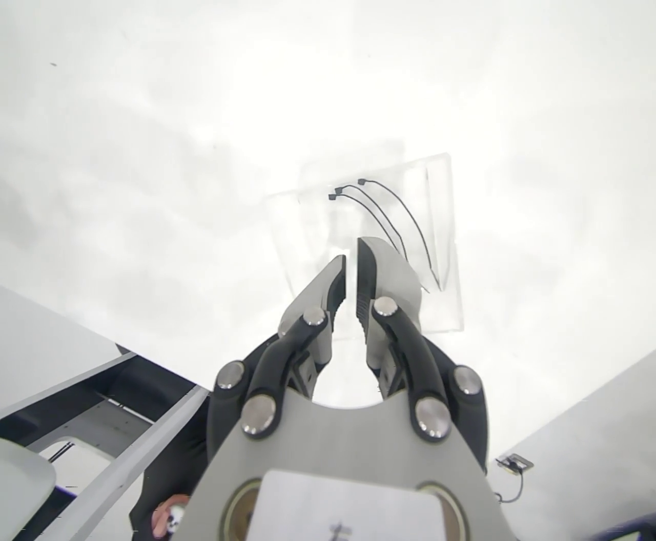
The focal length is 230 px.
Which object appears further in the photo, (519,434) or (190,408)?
(190,408)

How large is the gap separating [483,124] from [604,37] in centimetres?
6.0

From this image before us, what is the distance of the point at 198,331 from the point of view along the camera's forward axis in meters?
0.214

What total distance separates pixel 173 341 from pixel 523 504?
1.945 meters

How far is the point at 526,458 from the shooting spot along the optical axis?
1103 mm

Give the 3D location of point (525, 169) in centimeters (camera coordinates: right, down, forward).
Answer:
(10.1, -4.8, 13.0)

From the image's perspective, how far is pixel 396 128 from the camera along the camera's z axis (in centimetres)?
13.2

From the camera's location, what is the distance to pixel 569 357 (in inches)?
6.52

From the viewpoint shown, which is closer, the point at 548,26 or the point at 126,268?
the point at 548,26

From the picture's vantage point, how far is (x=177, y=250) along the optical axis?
186 mm

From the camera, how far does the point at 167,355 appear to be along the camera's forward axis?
231 millimetres

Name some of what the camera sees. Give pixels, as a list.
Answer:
- clear tray (440, 231)

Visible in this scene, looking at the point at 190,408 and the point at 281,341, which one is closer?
the point at 281,341

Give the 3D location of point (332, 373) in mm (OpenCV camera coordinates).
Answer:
(-14, 110, 206)

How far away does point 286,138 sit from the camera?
0.143 m

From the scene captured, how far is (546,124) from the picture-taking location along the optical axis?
12.2cm

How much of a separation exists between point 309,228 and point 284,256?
0.099ft

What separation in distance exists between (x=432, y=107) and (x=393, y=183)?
4.5cm
